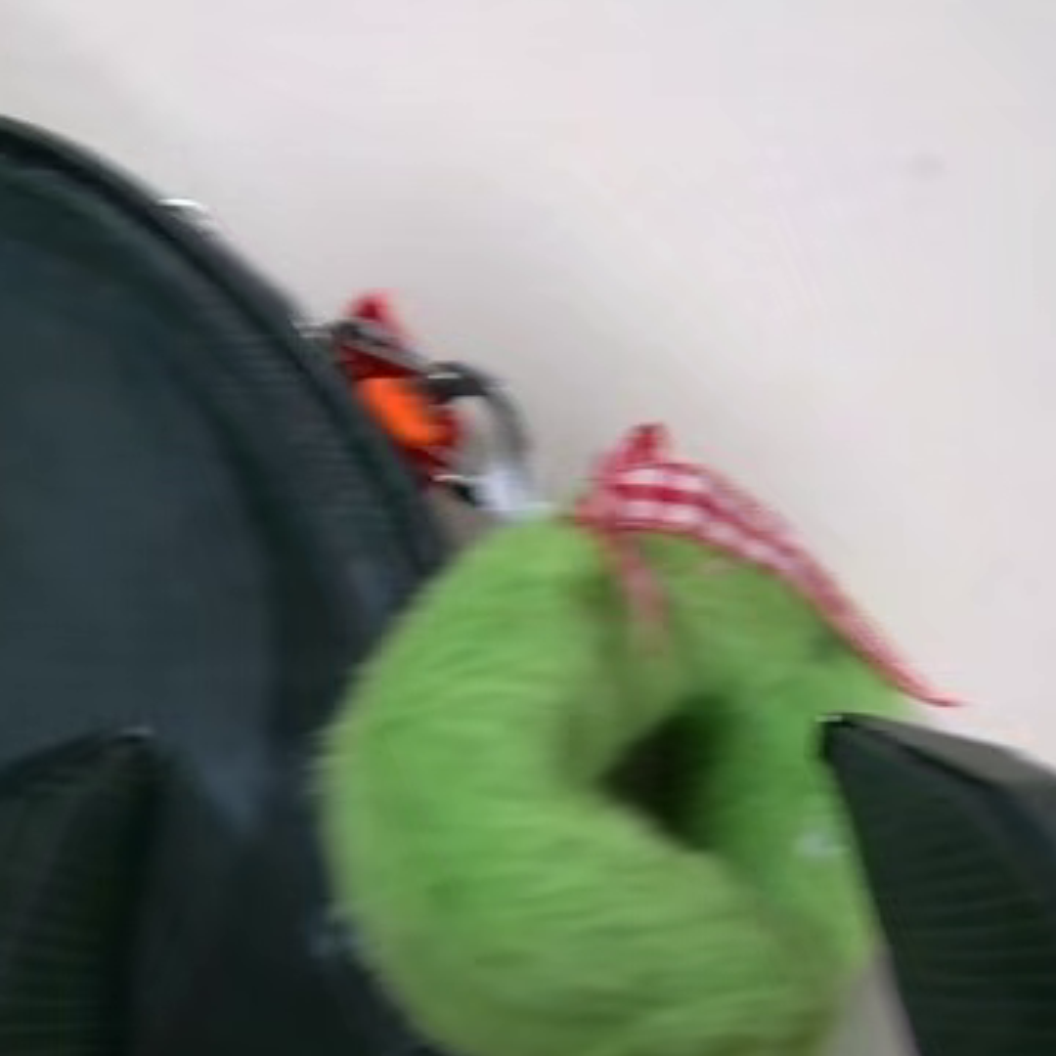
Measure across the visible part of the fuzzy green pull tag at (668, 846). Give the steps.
True size ≈ 4.8 cm
Edge pixels: (418, 596), (837, 1015)
Apparent size = √((837 − 418)² + (1015 − 596)²) = 593 px
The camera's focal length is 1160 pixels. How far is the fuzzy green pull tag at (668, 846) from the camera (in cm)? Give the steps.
Distance = focal length × true size / apparent size = 1160 × 4.8 / 593 = 9.4 cm
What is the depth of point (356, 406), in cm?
11.4
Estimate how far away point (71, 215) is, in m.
0.124
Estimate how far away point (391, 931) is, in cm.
8.6
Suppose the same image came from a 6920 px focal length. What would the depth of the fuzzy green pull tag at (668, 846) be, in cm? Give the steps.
Distance = focal length × true size / apparent size = 6920 × 4.8 / 593 = 56.0 cm
